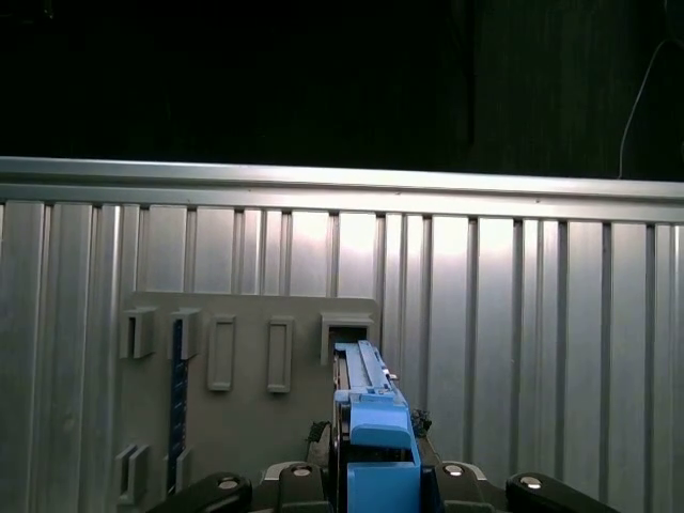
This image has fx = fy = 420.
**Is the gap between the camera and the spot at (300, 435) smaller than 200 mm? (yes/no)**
no

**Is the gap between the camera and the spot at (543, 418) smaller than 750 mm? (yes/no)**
yes

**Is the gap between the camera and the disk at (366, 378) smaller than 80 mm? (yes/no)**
no

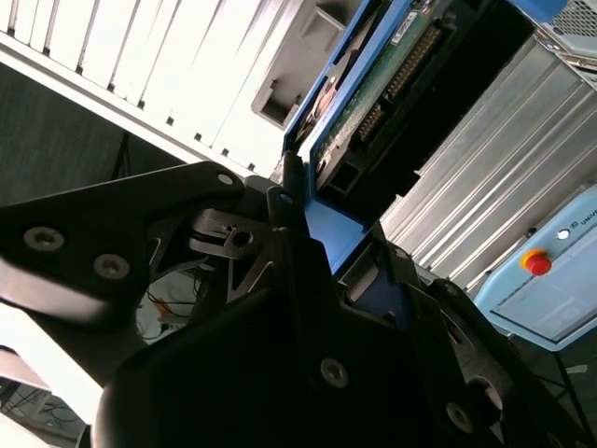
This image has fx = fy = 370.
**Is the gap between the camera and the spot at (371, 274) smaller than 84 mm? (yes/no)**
no

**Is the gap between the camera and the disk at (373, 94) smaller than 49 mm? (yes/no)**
no

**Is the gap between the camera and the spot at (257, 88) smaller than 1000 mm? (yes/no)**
yes

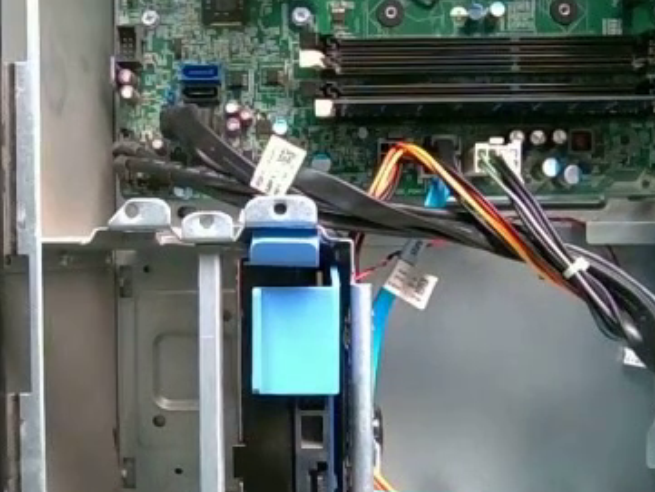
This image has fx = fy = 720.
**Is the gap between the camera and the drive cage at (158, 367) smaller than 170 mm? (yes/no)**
no

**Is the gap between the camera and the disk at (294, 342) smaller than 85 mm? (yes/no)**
no

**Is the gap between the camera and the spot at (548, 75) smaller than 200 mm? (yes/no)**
no

